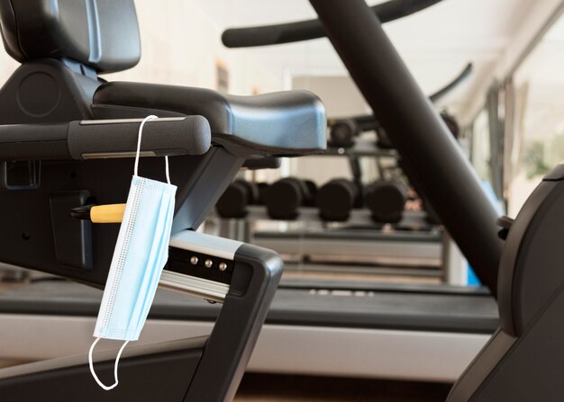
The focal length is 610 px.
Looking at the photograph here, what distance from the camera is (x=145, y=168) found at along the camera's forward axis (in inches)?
33.0

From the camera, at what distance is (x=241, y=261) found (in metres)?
0.82

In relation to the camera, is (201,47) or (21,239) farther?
(201,47)

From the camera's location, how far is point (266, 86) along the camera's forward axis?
3.97 meters

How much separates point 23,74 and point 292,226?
13.5 feet

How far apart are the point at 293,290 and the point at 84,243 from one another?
1388 millimetres

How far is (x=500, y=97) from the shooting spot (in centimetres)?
482

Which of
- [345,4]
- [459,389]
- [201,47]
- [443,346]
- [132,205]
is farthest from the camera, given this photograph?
[201,47]

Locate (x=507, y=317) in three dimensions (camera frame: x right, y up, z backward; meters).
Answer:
(0.30, -0.15, -0.80)

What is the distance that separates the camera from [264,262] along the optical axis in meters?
0.81

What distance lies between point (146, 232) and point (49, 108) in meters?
0.32

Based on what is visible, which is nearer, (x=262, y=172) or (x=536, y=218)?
(x=536, y=218)

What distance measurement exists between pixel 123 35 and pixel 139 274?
498 millimetres

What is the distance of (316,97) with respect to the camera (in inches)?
37.0

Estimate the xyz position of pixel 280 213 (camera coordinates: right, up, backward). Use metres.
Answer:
(-0.01, -0.06, -3.07)

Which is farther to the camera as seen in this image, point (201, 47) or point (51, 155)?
point (201, 47)

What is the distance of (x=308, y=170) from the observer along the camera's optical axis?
14.2 feet

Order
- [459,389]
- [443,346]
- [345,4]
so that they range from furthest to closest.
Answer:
[443,346] > [345,4] > [459,389]

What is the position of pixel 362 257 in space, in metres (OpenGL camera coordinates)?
(0.68, -0.48, -5.14)

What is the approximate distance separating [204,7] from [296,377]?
9.06 feet

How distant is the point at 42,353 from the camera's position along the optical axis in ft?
5.40

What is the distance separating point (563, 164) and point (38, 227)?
739 millimetres

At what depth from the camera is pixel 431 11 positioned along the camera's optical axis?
168 inches
